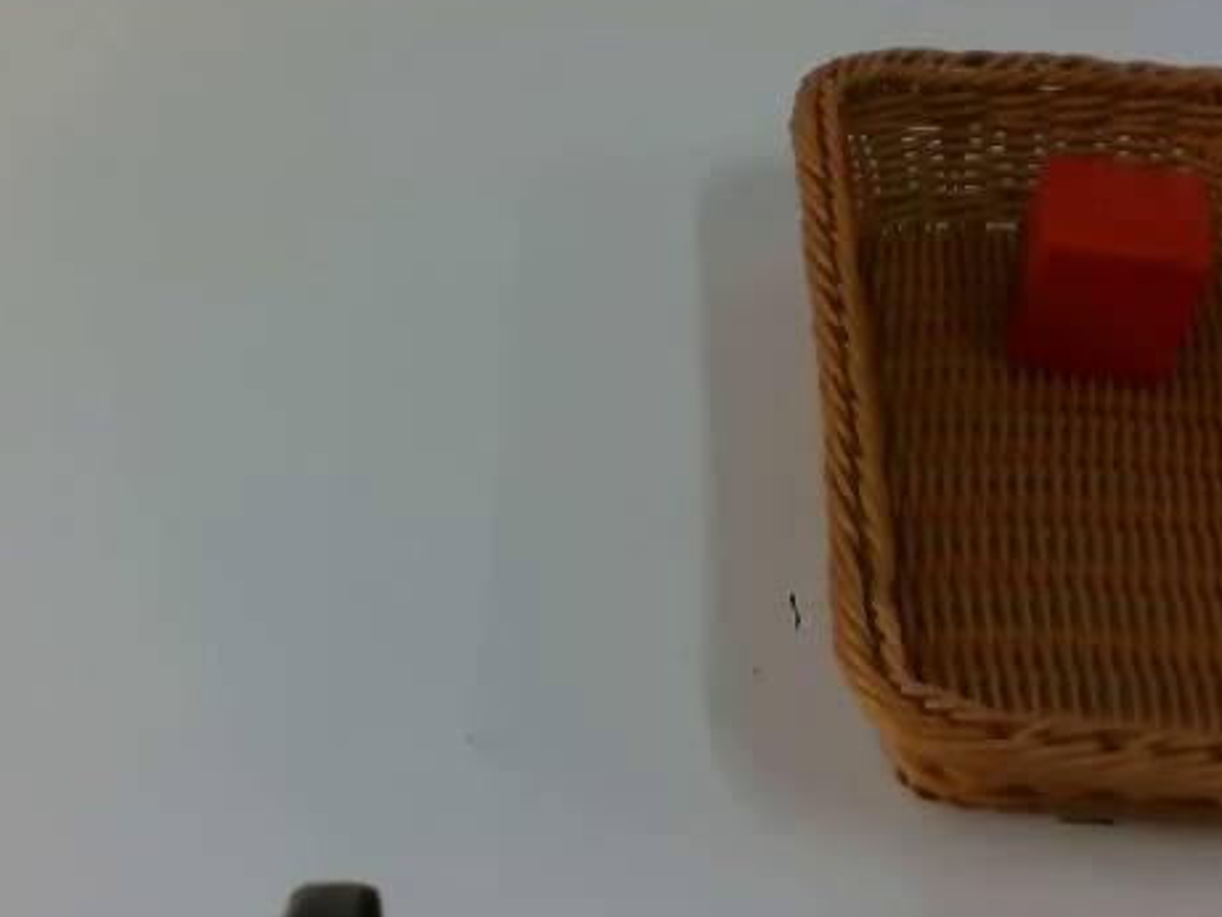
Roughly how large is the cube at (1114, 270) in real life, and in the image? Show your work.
Physical span ~ 6.9 cm
Opposite edges: (1097, 375), (1133, 164)
Apparent span = sqrt((1133 - 1097)**2 + (375 - 164)**2) = 214 px
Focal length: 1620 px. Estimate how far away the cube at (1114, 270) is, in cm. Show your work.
Distance from the camera = focal length * physical span / apparent span = 1620 * 6.9 / 214 = 52.2 cm
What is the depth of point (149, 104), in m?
0.70
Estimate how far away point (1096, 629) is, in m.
0.48
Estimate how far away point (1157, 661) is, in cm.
47.5
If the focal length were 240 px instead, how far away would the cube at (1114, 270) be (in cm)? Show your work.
Distance from the camera = focal length * physical span / apparent span = 240 * 6.9 / 214 = 7.7 cm
